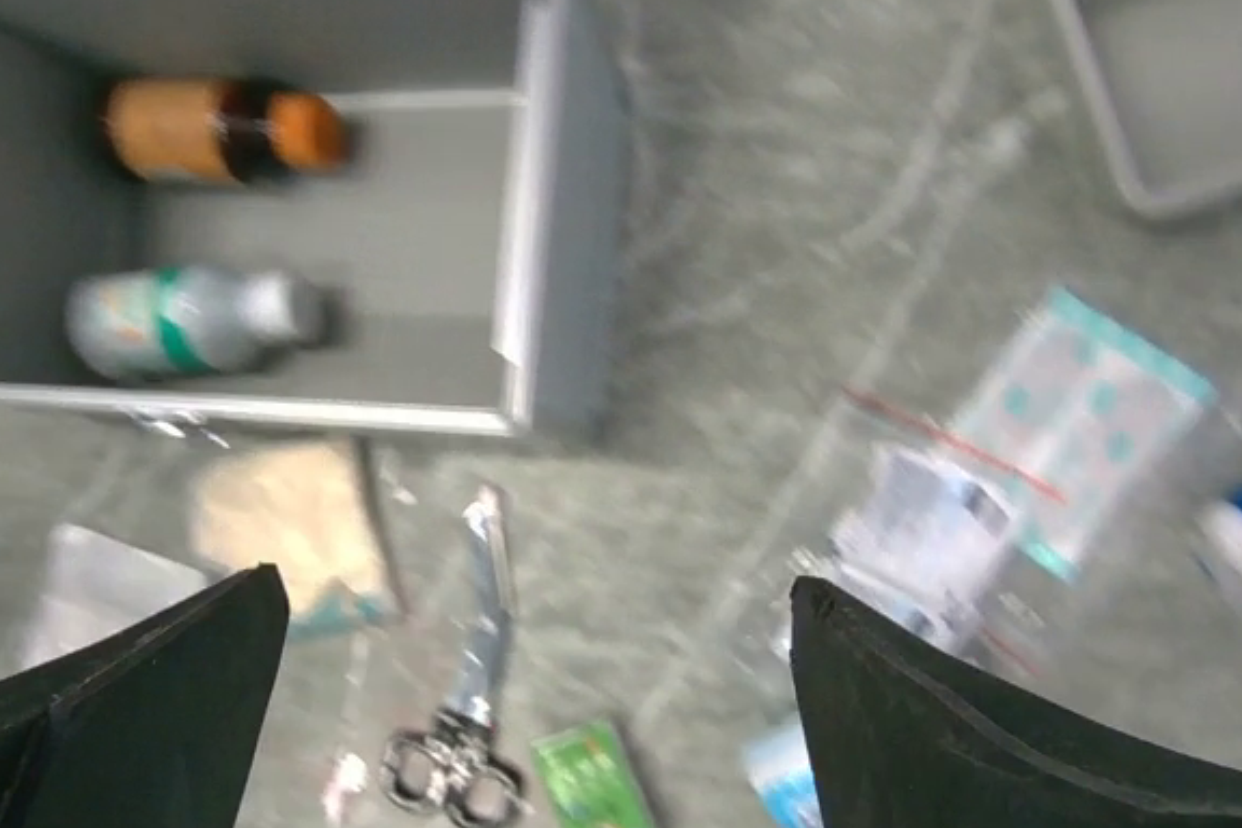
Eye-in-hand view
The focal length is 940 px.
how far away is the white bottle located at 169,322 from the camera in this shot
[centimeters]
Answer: Estimated at 39.1 cm.
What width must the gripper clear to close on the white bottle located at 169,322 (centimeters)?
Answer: Best guess: 4.4 cm.
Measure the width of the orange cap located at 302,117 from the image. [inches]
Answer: Looks like 1.3 in.
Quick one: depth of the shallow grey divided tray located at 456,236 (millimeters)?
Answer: The depth is 412 mm.
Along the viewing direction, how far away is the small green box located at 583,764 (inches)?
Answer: Its depth is about 14.7 in.
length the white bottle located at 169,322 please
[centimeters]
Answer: About 11.0 cm, I think.
